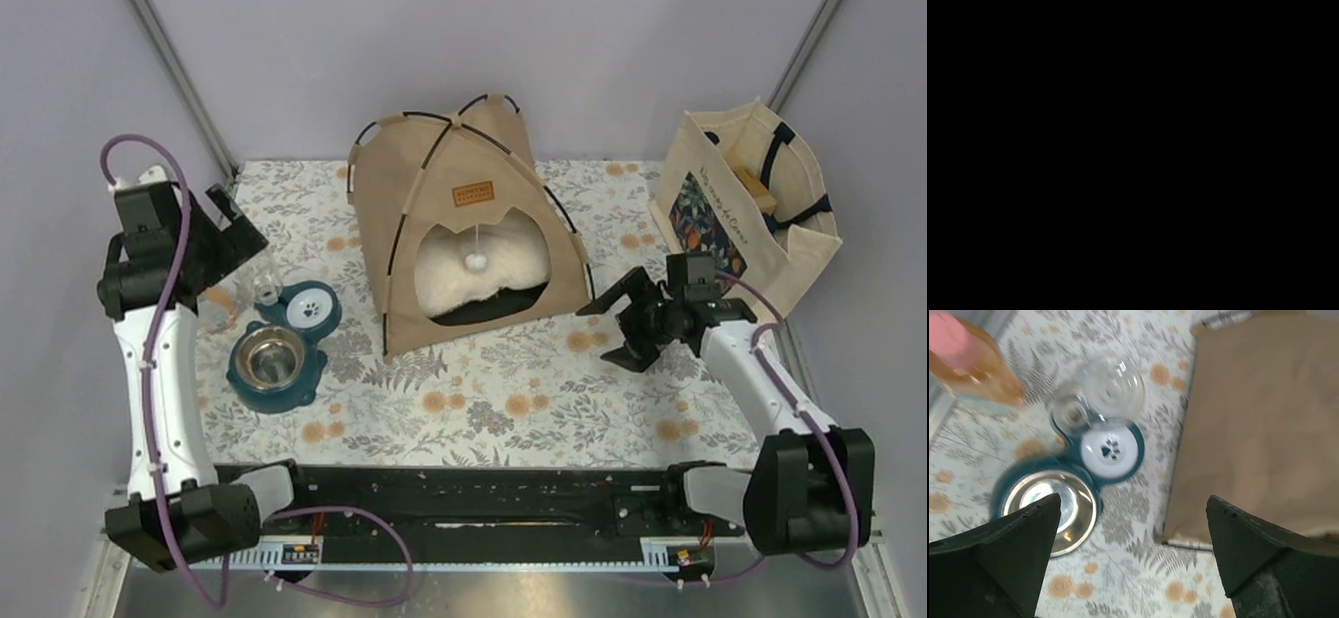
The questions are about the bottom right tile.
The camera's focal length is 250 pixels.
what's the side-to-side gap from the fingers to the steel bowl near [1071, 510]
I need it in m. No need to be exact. 0.09 metres left
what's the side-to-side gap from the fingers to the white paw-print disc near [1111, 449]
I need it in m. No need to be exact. 0.04 metres left
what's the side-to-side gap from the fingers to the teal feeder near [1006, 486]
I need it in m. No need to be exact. 0.16 metres left
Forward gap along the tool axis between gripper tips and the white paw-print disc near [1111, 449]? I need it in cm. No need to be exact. 21 centimetres
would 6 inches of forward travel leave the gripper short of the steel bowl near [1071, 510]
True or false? false
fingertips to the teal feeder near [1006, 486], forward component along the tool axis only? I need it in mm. 102 millimetres
